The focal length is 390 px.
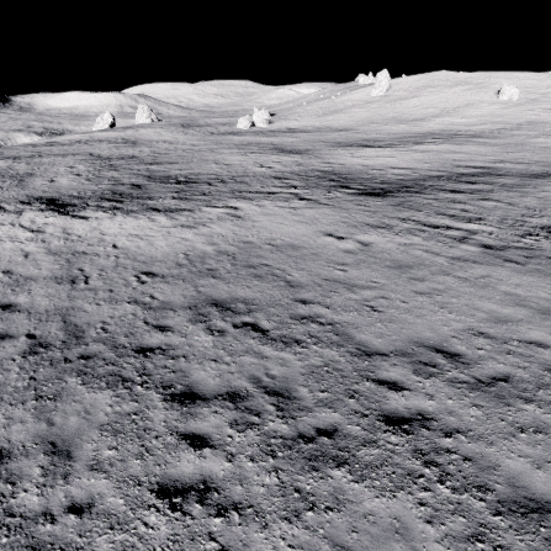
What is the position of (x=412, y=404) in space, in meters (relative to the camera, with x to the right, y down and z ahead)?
(2.62, 2.51, 7.72)

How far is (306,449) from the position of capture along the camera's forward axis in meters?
6.67

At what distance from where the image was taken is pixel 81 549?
504 centimetres

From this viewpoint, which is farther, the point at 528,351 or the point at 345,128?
the point at 345,128

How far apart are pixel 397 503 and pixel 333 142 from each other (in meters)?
50.7

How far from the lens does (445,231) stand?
1807 cm

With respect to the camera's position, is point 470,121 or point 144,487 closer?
point 144,487

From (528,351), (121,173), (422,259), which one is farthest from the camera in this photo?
(121,173)

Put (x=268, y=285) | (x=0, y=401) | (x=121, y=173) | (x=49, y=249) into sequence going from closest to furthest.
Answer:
(x=0, y=401), (x=268, y=285), (x=49, y=249), (x=121, y=173)

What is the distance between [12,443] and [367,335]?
25.8 feet

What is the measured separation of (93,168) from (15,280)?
93.1ft

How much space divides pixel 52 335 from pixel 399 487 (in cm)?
880

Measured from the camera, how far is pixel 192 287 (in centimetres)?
1264

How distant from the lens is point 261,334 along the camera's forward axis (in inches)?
395

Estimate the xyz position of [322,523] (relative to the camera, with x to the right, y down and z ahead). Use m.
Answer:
(0.65, 3.47, 5.47)

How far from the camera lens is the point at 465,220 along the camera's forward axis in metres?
19.7

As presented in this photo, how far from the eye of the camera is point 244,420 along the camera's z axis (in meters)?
7.25

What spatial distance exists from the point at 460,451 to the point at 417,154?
3861 centimetres

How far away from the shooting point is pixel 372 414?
293 inches

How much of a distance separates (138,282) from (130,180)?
21.3 m

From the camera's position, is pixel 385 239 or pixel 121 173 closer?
pixel 385 239

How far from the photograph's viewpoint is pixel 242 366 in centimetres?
878

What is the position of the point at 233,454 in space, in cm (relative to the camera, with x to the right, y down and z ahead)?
(-72, 302, 654)
